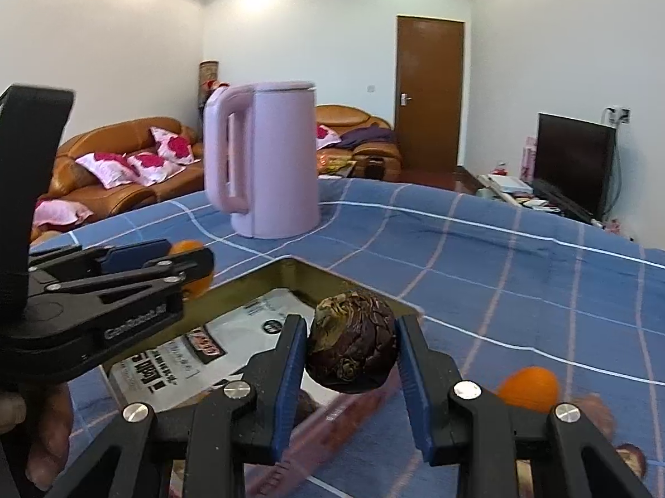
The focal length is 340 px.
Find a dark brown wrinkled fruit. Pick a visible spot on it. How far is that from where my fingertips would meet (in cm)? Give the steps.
Where the fingertips would meet: at (350, 330), depth ≈ 12.9 cm
Dark brown wrinkled fruit: at (353, 348), depth ≈ 10.3 cm
Forward = object depth - fingertip depth = 10.3 - 12.9 = -2.6 cm
Right of the fingertips ≈ 0.0 cm
Down from the fingertips ≈ -0.1 cm
Total distance = sqrt(forward^2 + right^2 + down^2) = sqrt((-2.6)^2 + 0.0^2 + (-0.1)^2) = 2.6 cm
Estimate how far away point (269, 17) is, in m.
3.72
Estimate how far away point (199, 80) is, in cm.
393.5
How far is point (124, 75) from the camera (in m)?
2.55
